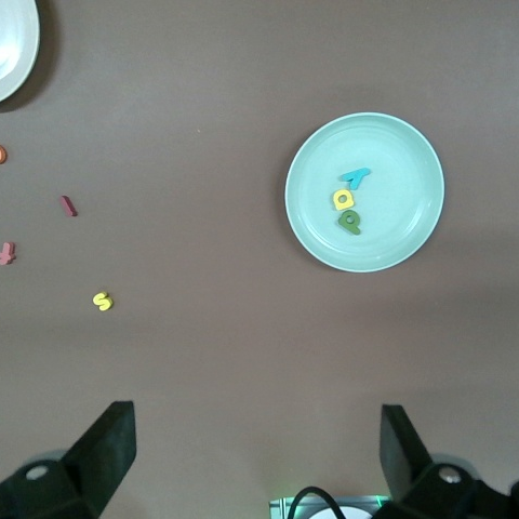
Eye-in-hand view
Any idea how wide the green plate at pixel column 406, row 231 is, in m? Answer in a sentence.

For the green plate at pixel column 406, row 231, the width is 0.199 m.

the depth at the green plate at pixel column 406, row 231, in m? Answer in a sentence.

Relative to the camera, the green plate at pixel column 406, row 231 sits at a depth of 0.549 m.

